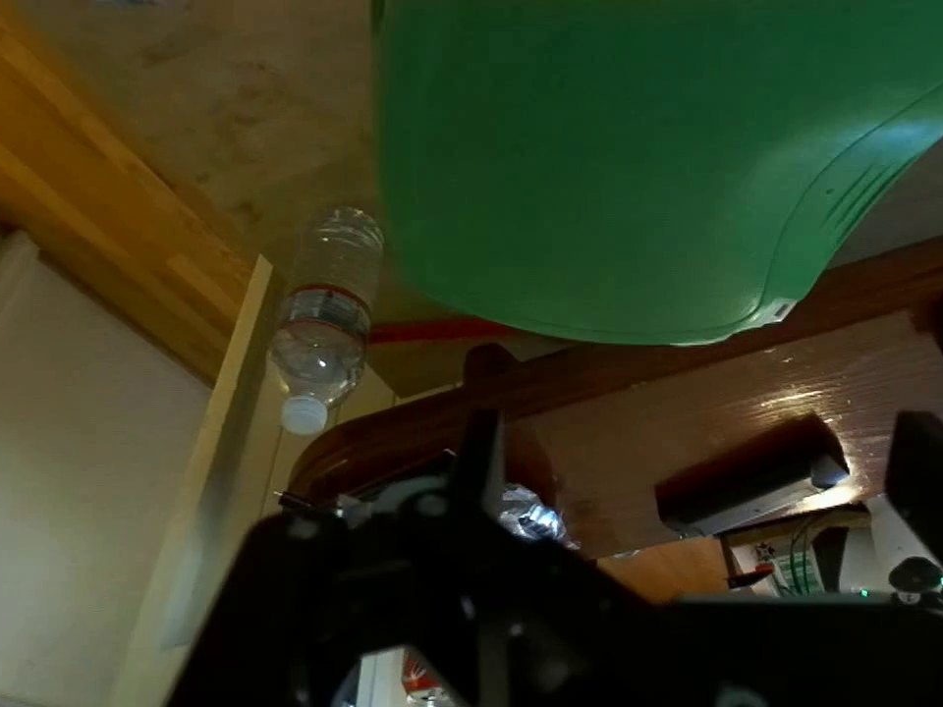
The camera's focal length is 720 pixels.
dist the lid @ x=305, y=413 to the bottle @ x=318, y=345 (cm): 5
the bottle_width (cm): 6
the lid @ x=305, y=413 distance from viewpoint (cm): 47
